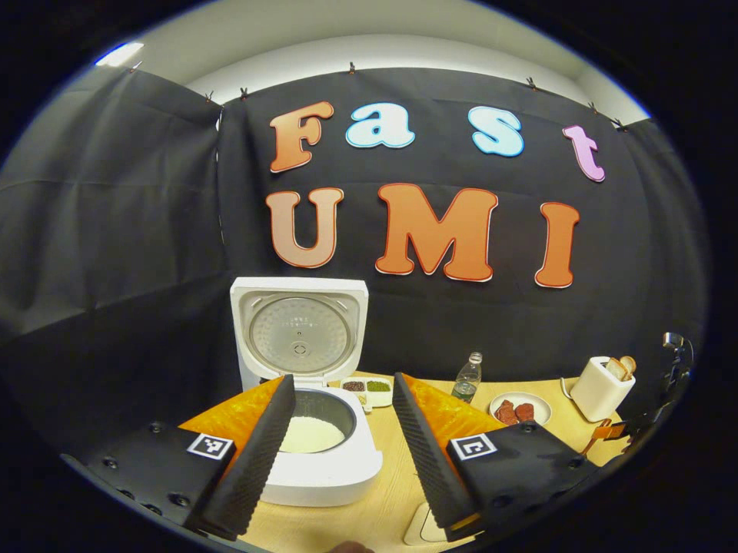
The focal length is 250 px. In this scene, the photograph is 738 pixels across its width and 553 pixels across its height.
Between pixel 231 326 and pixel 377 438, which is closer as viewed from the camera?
pixel 377 438

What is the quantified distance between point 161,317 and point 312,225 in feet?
2.138

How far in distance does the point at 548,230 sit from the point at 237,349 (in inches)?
54.40

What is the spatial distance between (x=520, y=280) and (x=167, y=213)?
1.170m

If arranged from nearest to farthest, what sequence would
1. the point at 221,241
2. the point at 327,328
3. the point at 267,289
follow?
the point at 267,289, the point at 327,328, the point at 221,241

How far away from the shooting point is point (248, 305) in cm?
39.7

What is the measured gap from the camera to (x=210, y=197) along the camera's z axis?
858 millimetres

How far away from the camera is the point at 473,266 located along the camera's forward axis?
67.0 centimetres

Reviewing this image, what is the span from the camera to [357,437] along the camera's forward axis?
0.322 m

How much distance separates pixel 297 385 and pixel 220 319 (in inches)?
25.81

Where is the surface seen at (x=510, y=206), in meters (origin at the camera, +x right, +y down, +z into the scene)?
(0.416, -0.227, 0.602)

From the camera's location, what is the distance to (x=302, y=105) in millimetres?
771

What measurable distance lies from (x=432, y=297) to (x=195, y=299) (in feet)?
2.764

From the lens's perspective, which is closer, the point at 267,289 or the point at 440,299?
the point at 267,289

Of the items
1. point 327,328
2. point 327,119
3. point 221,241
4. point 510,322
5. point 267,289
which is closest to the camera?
point 267,289

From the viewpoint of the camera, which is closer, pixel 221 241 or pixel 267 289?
pixel 267 289

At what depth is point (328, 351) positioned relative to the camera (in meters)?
0.459

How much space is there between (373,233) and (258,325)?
0.488 m

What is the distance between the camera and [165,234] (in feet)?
2.019

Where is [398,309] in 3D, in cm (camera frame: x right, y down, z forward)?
(9.6, 12.1, 77.6)

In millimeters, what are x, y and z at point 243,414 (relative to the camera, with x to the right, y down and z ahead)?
(-57, 74, 86)

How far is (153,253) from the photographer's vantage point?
56.0cm

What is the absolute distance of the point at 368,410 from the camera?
573mm
